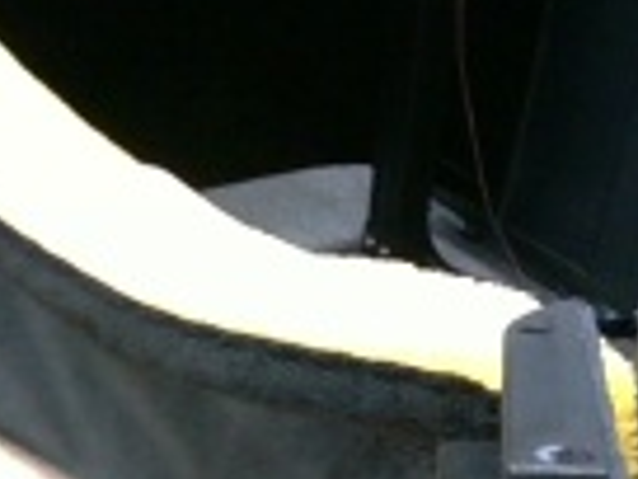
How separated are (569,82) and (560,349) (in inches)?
62.60

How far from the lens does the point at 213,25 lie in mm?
1386

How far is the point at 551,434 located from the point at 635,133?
5.155 feet

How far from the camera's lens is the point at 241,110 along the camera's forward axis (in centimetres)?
147.9

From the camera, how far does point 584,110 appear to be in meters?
1.613

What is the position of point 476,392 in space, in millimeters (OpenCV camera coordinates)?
(18, 17, 113)

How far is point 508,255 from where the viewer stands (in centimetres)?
182.4

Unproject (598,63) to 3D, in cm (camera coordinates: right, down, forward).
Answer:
(43.8, -27.7, 156.5)

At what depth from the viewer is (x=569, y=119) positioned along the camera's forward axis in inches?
64.53

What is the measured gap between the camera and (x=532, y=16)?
1615 mm

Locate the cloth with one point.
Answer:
(129, 359)

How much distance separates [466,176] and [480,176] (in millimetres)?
43

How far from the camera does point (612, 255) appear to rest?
1670mm

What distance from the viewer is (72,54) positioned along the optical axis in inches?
49.79

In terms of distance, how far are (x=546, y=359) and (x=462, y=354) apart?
0.024m
